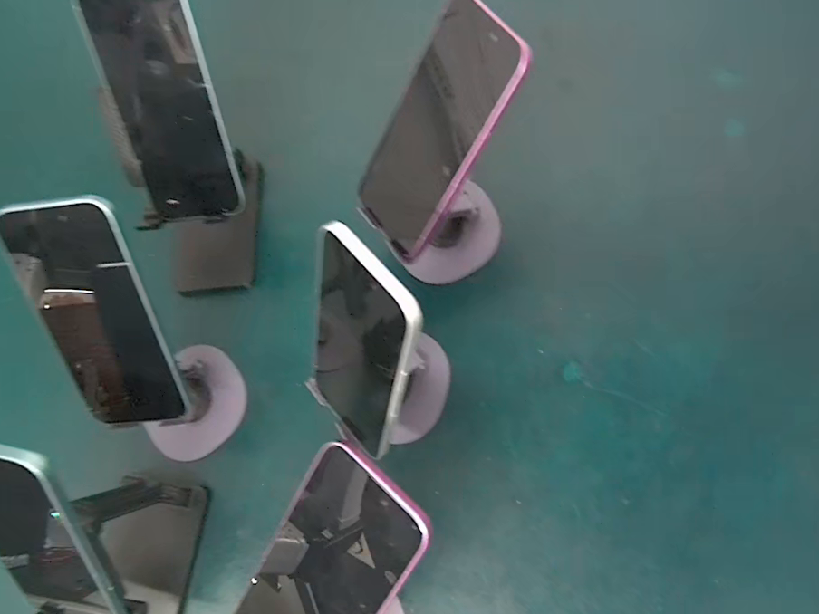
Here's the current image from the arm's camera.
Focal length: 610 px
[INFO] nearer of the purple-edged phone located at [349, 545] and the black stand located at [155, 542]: The purple-edged phone.
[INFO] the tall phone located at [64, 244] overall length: 14.1 cm.
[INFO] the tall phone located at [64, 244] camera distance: 34.4 cm.
